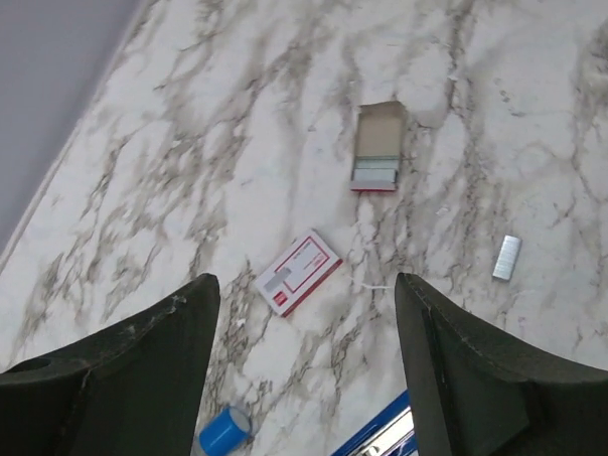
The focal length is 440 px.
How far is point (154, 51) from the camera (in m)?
0.505
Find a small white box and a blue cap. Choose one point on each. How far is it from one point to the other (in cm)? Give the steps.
Small white box: at (306, 263), depth ≈ 35.8 cm
Blue cap: at (226, 430), depth ≈ 32.4 cm
Gap in the image plane ≈ 13.5 cm
Depth gap = 35.8 - 32.4 = 3.4 cm
Total distance = √(gap in the image plane² + depth gap²) = √(13.5² + 3.4²) = 13.9 cm
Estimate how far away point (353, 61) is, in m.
0.413
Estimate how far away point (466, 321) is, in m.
0.100
